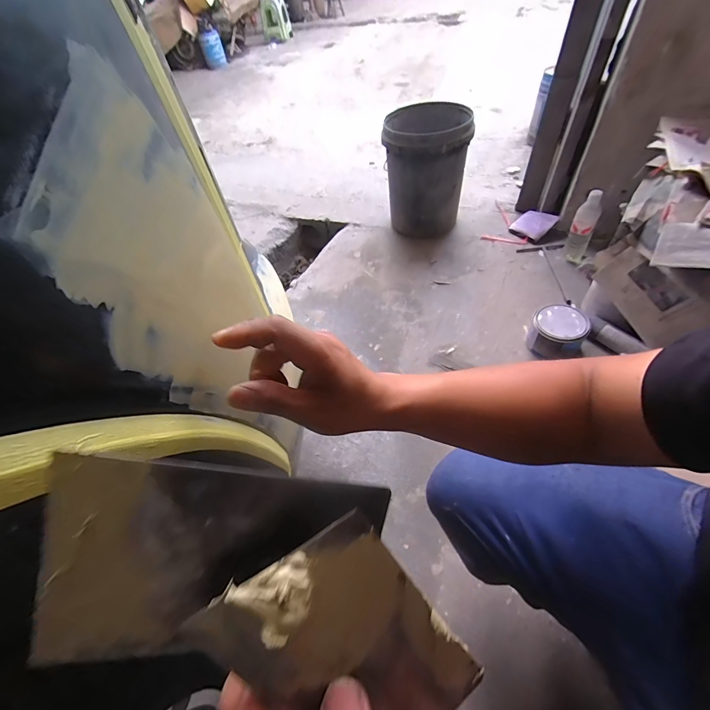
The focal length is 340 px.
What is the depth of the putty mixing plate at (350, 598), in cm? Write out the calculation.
Edges: (317, 534), (454, 709)
Real span ≈ 9.4 cm
Span in pixels = sqrt((454 - 317)^2 + (709 - 534)^2) = 222 px
Depth = focal length * real span / span in pixels = 340 * 9.4 / 222 = 14.4 cm
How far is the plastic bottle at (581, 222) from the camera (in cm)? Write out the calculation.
Edges: (598, 189), (568, 262)
Real span ≈ 24.8 cm
Span in pixels = sqrt((598 - 568)^2 + (262 - 189)^2) = 79 px
Depth = focal length * real span / span in pixels = 340 * 24.8 / 79 = 106.7 cm
